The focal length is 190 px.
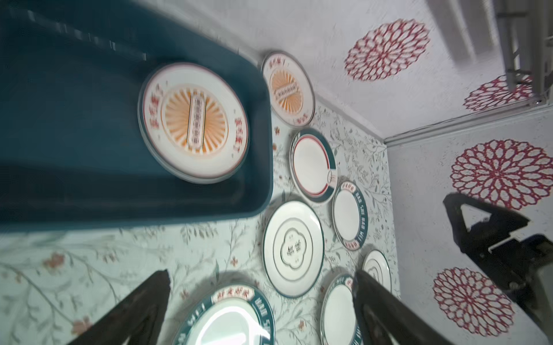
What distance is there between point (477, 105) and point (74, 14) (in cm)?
99.2

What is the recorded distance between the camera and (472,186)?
25.19 inches

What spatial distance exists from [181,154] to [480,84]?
0.790 meters

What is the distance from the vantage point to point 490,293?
57.2 cm

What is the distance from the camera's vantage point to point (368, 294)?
0.078 metres

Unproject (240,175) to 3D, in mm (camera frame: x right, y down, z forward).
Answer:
(-36, 8, 355)

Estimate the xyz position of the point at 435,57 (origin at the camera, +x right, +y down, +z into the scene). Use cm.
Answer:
(42.4, -25.7, 46.5)

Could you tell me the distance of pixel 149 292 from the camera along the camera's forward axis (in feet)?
0.256

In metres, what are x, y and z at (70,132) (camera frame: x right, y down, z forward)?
(-0.226, -0.043, 0.229)

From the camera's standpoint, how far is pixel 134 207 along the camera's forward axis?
257 millimetres

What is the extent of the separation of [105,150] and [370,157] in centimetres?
76.1

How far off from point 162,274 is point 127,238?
211 mm

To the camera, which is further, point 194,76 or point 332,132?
point 332,132

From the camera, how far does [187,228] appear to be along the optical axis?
0.296 metres

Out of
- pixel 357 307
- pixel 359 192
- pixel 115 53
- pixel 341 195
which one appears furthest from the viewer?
pixel 359 192

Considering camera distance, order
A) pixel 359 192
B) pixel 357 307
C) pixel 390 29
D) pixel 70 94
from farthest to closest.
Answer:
pixel 359 192, pixel 390 29, pixel 70 94, pixel 357 307

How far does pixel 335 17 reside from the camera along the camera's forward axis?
1.291 feet

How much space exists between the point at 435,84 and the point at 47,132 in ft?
2.709

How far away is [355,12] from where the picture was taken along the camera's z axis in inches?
15.03

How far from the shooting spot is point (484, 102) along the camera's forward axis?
23.60 inches

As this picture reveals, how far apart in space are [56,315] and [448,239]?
0.980 m

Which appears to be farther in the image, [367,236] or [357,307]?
[367,236]

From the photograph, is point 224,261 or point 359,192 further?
point 359,192
